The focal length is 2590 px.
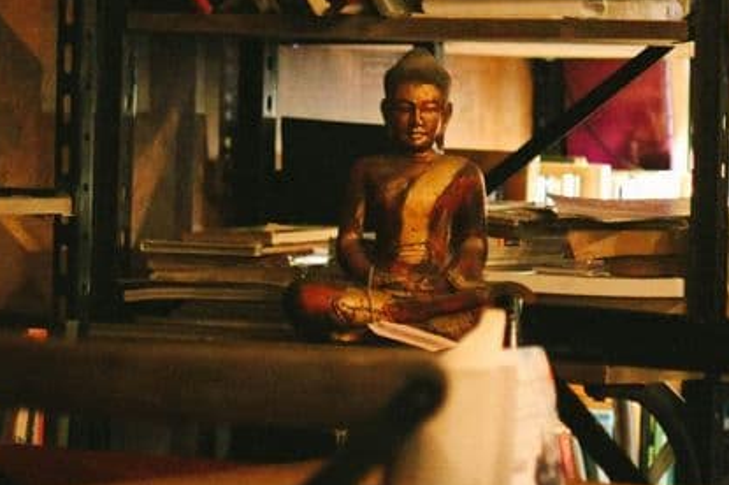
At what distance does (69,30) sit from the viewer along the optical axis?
3650mm

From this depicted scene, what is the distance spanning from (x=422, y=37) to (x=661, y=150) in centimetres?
132

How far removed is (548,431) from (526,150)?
1546 mm

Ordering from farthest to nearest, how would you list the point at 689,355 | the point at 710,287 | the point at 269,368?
the point at 710,287 → the point at 689,355 → the point at 269,368

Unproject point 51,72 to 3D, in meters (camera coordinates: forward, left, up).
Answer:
(3.68, 0.44, 0.24)

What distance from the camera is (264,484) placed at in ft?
7.31

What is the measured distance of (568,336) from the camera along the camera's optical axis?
284 centimetres

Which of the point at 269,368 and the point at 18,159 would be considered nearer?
the point at 269,368

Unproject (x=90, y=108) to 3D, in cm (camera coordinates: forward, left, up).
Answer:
(364, 38, 19)

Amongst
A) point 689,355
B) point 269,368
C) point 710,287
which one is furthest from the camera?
point 710,287

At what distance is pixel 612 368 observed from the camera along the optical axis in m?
3.03

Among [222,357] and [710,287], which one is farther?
[710,287]

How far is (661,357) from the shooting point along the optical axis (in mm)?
2767

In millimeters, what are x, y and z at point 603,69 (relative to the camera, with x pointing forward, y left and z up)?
(4576, -424, 307)

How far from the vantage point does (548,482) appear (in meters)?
2.14

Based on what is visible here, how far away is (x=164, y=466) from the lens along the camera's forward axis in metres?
2.91

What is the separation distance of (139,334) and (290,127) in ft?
2.02

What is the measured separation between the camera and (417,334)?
304 centimetres

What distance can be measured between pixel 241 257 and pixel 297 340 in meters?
0.30

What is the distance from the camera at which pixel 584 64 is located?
15.1 feet

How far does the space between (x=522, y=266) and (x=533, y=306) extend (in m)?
0.56

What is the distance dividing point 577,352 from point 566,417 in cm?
7

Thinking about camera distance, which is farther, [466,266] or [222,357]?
[466,266]
